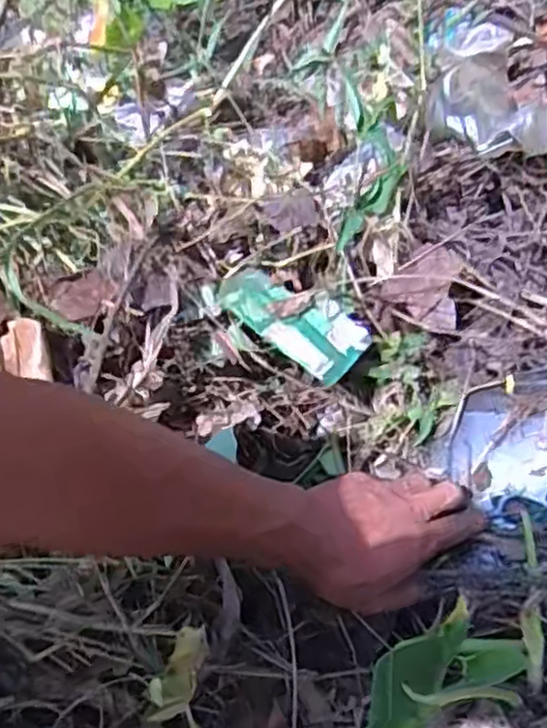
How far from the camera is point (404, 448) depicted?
64.1cm

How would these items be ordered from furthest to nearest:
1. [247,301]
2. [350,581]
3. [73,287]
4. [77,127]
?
[77,127] → [247,301] → [73,287] → [350,581]

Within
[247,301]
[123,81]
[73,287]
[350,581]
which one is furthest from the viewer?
[123,81]

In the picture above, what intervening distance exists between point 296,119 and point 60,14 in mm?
391

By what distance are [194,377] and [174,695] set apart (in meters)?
0.27

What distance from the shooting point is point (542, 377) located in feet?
1.94

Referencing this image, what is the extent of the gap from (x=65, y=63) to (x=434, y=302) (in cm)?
45.8

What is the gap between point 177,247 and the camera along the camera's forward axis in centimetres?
61.2

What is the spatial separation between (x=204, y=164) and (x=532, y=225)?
1.189 ft

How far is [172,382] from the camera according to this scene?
1.986ft

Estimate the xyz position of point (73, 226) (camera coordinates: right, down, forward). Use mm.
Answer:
(-157, -105, 579)

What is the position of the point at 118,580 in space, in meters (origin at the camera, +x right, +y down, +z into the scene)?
(-0.113, 0.158, 0.509)

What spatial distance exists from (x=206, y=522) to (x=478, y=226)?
423 mm

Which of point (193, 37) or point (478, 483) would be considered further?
point (193, 37)

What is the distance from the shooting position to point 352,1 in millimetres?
892

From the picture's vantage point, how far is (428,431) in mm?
633

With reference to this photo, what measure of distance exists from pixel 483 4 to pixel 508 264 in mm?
363

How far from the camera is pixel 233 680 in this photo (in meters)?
0.52

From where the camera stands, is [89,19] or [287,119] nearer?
[287,119]

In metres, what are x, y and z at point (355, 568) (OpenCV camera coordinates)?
(0.055, 0.137, 0.469)

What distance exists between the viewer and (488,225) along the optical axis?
2.199ft

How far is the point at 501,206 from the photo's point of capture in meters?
0.68

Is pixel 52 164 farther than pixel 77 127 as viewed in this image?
No
